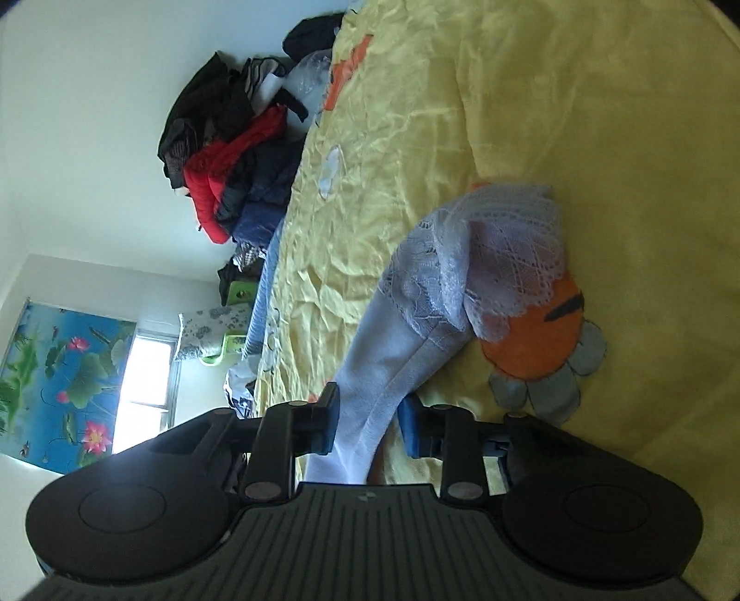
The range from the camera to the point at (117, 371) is 1.953 metres.
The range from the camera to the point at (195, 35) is 1.201 metres.
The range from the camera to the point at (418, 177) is 0.184 metres.
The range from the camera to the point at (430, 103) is 0.178 metres.
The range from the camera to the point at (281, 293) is 0.523 metres.
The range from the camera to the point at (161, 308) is 2.406 metres.
